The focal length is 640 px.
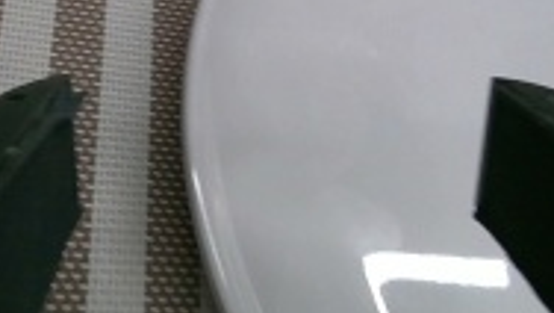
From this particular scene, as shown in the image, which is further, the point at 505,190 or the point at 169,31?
the point at 169,31

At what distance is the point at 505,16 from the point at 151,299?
0.442 feet

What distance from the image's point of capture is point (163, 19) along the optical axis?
0.150 m

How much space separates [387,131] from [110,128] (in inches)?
2.75

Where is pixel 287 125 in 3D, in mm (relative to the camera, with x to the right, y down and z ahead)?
(2, -8, 154)

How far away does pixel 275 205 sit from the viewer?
145 millimetres

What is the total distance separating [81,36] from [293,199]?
0.061 meters

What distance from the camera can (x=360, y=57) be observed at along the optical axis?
0.555 feet

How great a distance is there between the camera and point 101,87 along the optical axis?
0.454ft

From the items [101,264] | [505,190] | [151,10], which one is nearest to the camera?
[505,190]

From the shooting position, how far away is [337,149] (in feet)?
0.516

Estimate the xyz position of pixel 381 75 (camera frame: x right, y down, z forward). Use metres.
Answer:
(0.027, -0.022, 0.170)

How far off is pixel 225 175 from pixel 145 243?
0.022 metres

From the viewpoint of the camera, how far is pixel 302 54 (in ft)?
0.532

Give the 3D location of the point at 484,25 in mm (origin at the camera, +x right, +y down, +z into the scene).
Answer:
(61, -39, 191)

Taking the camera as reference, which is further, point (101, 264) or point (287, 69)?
point (287, 69)

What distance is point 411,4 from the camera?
18.3 centimetres

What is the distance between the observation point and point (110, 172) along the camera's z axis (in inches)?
5.26

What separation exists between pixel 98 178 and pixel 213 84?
0.031 m

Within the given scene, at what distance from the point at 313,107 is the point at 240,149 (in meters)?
0.025

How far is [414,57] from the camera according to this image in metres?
0.177

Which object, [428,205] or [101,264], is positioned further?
[428,205]

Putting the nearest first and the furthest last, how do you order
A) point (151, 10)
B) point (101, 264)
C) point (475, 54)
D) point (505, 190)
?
1. point (505, 190)
2. point (101, 264)
3. point (151, 10)
4. point (475, 54)
